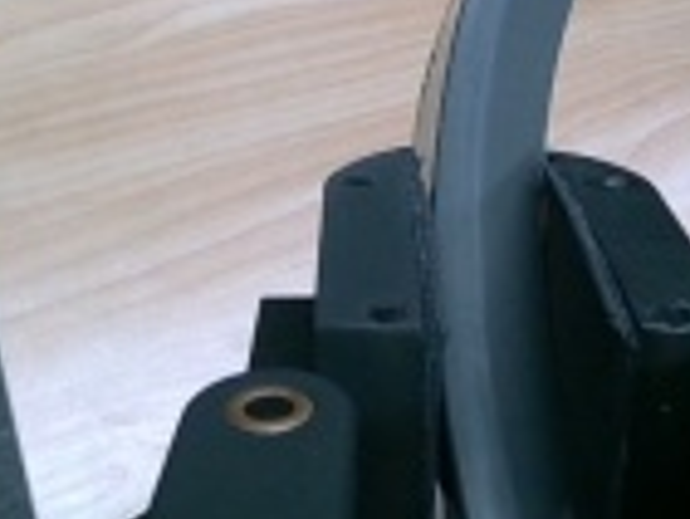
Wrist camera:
- the surface at (619,310) observed depth (inches): 3.1
- sensor-to-surface at (403,492) distance (inches): 3.1
- the surface at (354,467) or the surface at (178,188) farther away: surface at (178,188)
